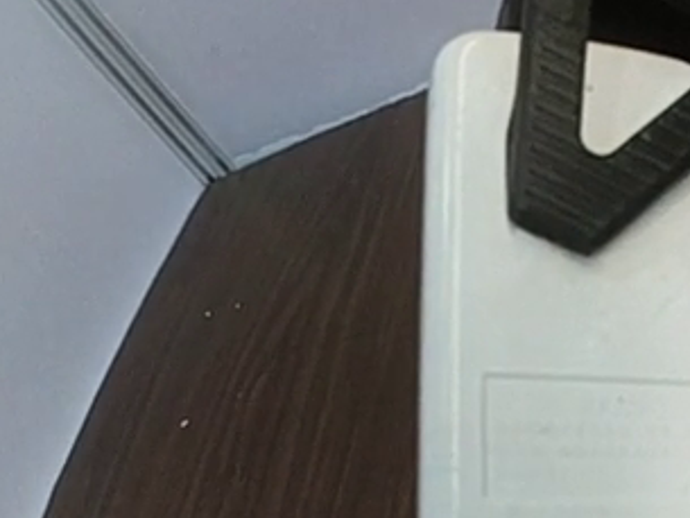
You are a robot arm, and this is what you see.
how far behind point (430,225), depth-wise, is point (376,453)? 10.6 inches
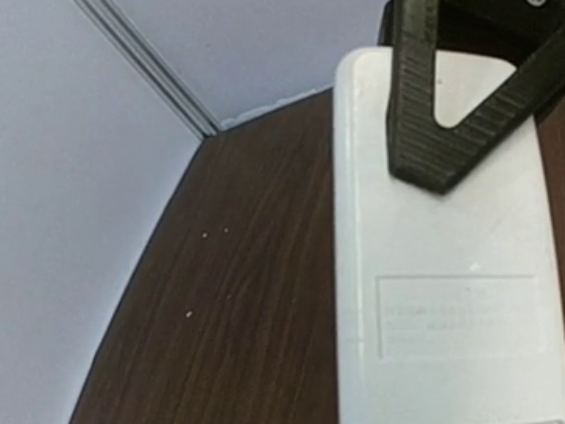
how far behind point (554,357), depth-wise, is point (242,239)? 17.7 inches
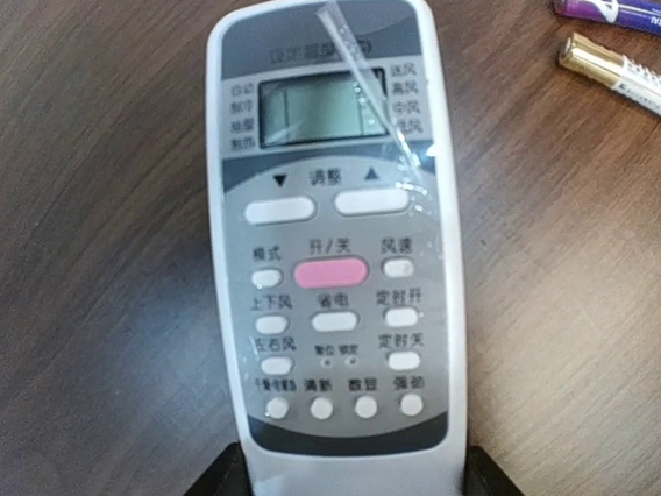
how far behind point (612,456), depth-wise, is point (37,453)? 1.3 inches
